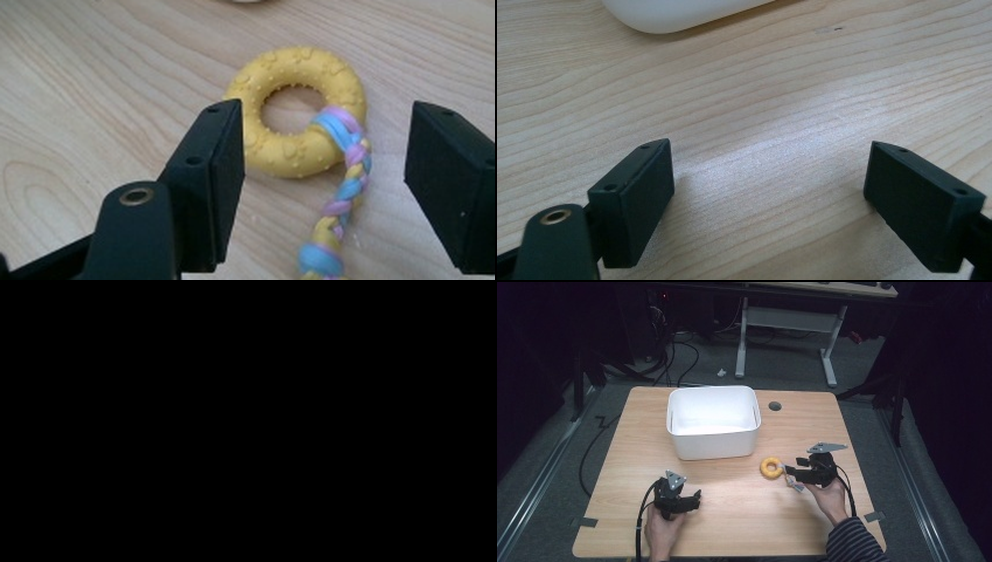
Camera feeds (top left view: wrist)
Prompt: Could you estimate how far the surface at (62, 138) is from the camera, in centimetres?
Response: The depth is 22.3 centimetres.

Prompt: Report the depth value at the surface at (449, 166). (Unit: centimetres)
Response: Roughly 7.9 centimetres from the viewpoint.

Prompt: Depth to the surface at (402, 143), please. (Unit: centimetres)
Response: I'd say 17.3 centimetres.

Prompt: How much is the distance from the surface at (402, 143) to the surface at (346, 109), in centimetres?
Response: Estimated: 3.4 centimetres.

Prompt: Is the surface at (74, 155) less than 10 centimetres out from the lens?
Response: no

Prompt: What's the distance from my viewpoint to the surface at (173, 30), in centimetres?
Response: Depth: 24.1 centimetres.

